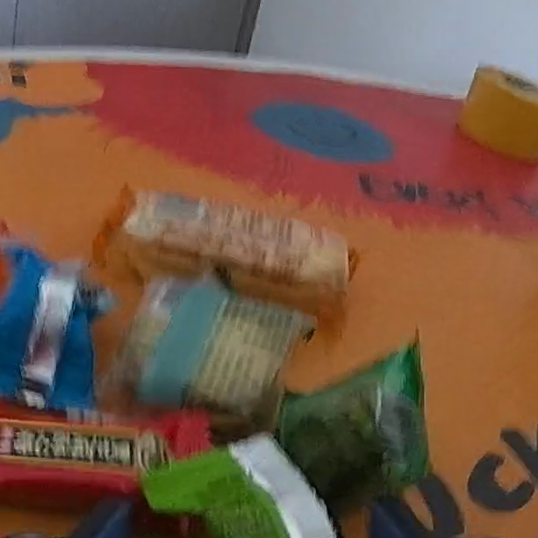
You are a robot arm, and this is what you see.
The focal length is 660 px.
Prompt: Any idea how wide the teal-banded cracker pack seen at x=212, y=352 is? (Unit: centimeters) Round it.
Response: 5

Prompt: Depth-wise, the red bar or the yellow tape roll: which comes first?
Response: red bar

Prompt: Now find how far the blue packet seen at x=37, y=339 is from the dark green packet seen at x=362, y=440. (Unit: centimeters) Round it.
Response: 9

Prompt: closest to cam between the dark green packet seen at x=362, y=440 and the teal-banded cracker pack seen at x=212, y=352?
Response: dark green packet

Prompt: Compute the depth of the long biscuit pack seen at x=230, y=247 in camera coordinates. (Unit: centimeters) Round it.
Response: 23

